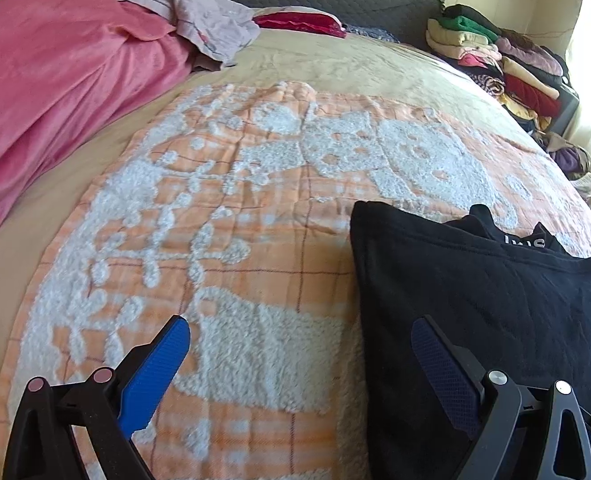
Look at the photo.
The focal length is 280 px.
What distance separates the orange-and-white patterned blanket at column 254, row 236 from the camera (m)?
approx. 0.21 metres
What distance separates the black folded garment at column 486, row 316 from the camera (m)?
approx. 0.15 metres
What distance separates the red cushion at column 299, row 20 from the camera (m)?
approx. 1.02 metres
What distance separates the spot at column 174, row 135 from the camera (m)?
approx. 0.30 metres
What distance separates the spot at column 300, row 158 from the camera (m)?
approx. 0.29 metres
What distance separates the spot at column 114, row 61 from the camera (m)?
approx. 0.29 metres
